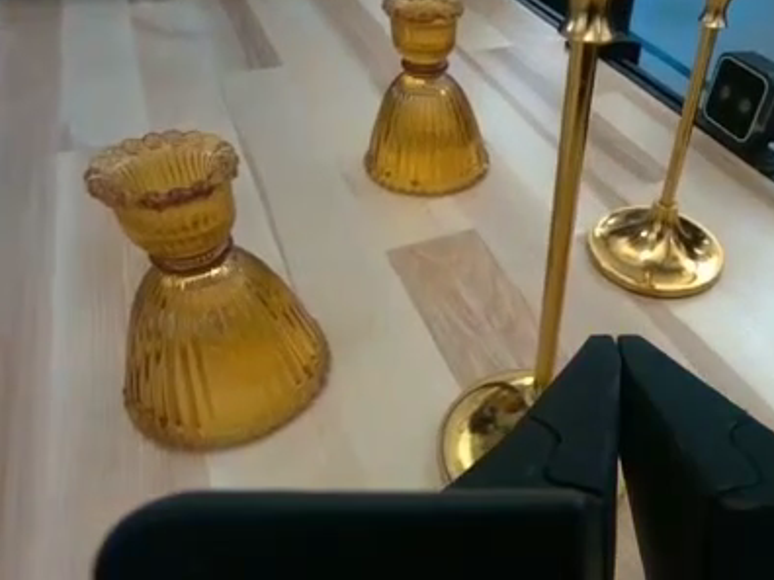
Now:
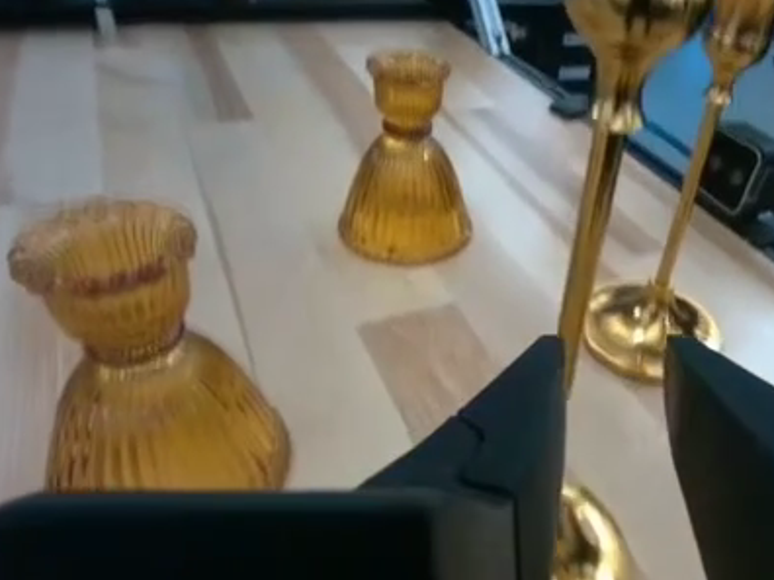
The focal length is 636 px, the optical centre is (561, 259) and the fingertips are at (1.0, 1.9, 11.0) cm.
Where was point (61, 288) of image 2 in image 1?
[130, 200]
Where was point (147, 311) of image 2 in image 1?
[201, 225]
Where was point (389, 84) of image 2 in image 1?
[405, 24]
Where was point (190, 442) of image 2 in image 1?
[246, 345]
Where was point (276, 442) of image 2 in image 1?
[318, 347]
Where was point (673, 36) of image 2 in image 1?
out of view
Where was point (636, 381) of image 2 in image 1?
[644, 297]
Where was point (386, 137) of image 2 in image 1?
[404, 75]
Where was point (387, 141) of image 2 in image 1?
[406, 79]
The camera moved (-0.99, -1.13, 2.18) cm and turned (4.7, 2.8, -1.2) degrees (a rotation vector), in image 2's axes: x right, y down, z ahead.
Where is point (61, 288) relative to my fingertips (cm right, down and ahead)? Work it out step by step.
Match in image 1: (130, 200)
Lens distortion: small
Corrected for the turn = (130, 200) rotated by (-4.7, -2.8, 1.2) degrees = (86, 242)
Shift in y = 242 - 288 = -46 px
Pixels from centre = 242 - 259 = -17 px
Depth = (focal length · move down - pixels from centre · move ahead) / shift = (636 · (-1.13) - (-17) · 2.18) / (-46) = (-718.68 - (-37.06)) / (-46) = -681.62 / (-46) = 14.8 cm
Right of the camera ≈ -11.8 cm
Down from the camera ≈ 0.7 cm
Offset = (right, down, depth) - fingertips = (-11.8, 0.7, 14.8) - (1.0, 1.9, 11.0) = (-12.8, -1.2, 3.8) cm
Would closing now pinch that exact spot? no
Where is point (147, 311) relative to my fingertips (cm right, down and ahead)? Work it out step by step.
Match in image 1: (201, 225)
Lens distortion: small
Corrected for the turn = (201, 225) rotated by (-4.7, -2.8, 1.2) degrees = (160, 269)
Shift in y = 269 - 311 = -42 px
Pixels from centre = 269 - 259 = 10 px
Depth = (focal length · move down - pixels from centre · move ahead) / shift = (636 · (-1.13) - 10 · 2.18) / (-42) = (-718.68 - 21.8) / (-42) = -740.48 / (-42) = 17.6 cm
Right of the camera ≈ -11.6 cm
Down from the camera ≈ 1.5 cm
Offset = (right, down, depth) - fingertips = (-11.6, 1.5, 17.6) - (1.0, 1.9, 11.0) = (-12.6, -0.4, 6.6) cm
Would closing now pinch that exact spot? no
